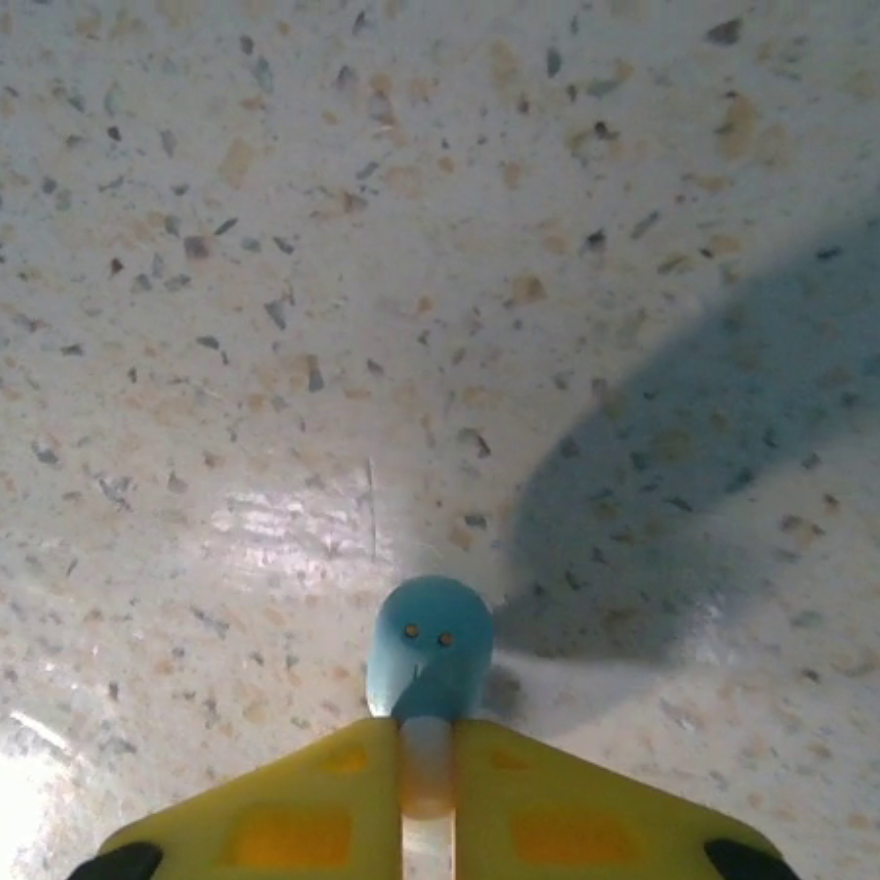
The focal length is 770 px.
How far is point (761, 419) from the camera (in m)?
0.086
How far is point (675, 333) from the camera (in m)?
0.084
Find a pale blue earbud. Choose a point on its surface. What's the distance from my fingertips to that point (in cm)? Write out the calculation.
Where the fingertips would meet: pixel (428, 761), depth: about 9.3 cm
Pale blue earbud: pixel (429, 646), depth: about 9.2 cm
Ahead = object depth - fingertip depth = 9.2 - 9.3 = -0.1 cm
Right of the fingertips: about 0.0 cm
Down from the fingertips: about -1.4 cm
Distance = sqrt(ahead^2 + right^2 + down^2) = sqrt((-0.1)^2 + 0.0^2 + (-1.4)^2) = 1.4 cm
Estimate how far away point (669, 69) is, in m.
0.075
